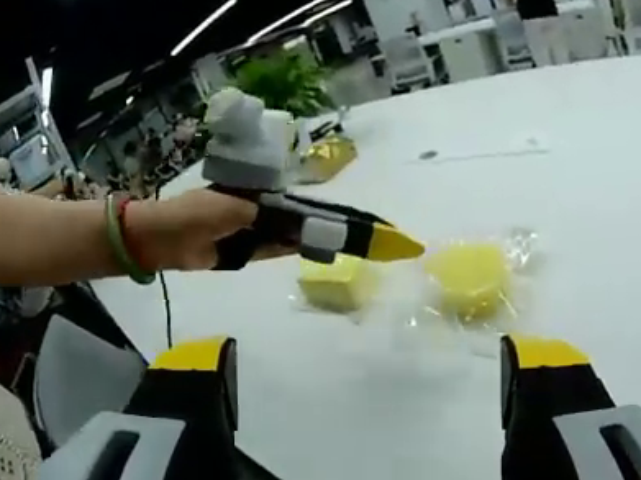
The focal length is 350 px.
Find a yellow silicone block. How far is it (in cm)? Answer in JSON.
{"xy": [341, 285], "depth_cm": 38.5}
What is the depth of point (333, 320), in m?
0.39
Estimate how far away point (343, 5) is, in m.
5.17
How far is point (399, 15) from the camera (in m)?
5.09
